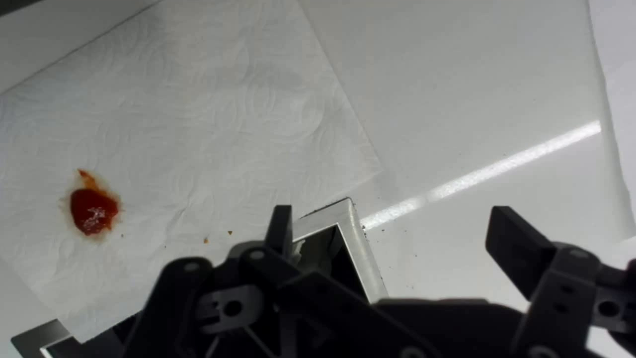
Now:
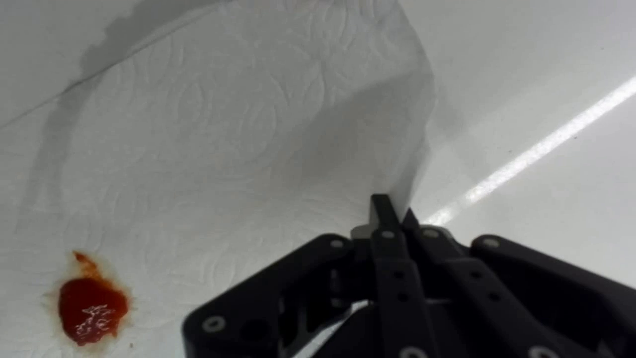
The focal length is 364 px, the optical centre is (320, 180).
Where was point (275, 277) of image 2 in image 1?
on the gripper
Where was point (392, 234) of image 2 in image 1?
on the gripper
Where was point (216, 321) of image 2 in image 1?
on the gripper
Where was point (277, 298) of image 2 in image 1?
on the gripper
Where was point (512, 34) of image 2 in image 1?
[479, 77]
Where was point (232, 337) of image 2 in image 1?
on the gripper
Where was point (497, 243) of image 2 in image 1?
on the gripper
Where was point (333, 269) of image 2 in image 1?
on the gripper
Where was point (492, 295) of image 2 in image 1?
on the gripper
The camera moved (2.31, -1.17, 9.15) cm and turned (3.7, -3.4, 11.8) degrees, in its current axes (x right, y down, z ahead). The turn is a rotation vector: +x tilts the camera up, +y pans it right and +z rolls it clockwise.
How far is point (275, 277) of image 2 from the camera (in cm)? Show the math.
Match in image 1: it moves with the camera, so can't triangulate
Estimated depth ~ 10.2 cm
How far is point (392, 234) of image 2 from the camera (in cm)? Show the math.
Match in image 1: it moves with the camera, so can't triangulate
Estimated depth ~ 12.7 cm
